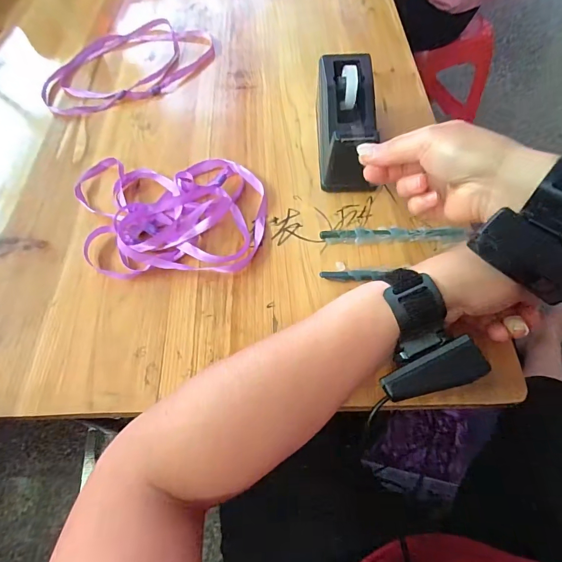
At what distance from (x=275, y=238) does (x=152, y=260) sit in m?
0.121

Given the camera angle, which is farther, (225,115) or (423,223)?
(225,115)

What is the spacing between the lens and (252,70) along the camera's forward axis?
0.526m

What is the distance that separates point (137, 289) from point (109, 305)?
1.12 inches

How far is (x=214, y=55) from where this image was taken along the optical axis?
54.6 cm

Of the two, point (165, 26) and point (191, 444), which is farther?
point (165, 26)

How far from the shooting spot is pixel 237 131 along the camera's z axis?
0.462 metres

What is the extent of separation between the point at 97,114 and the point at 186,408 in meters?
0.439

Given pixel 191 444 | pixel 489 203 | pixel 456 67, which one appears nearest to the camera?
pixel 191 444

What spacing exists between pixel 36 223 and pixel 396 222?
0.383m

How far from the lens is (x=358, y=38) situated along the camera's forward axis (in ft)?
1.844

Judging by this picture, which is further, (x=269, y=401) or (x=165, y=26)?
(x=165, y=26)

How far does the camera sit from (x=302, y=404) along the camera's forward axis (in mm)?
246

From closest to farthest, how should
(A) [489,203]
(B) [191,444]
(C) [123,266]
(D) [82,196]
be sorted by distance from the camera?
1. (B) [191,444]
2. (A) [489,203]
3. (C) [123,266]
4. (D) [82,196]

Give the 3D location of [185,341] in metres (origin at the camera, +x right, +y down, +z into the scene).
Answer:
(-0.084, 0.053, 0.326)

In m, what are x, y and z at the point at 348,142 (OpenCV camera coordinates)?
(0.064, -0.132, 0.352)

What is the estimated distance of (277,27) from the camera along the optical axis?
0.582 meters

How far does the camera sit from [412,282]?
252 millimetres

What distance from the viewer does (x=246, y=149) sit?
0.444 m

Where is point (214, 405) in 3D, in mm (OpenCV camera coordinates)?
(-42, 78, 233)

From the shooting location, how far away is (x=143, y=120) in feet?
1.593

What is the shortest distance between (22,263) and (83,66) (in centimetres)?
34.1

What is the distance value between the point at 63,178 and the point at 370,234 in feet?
1.150
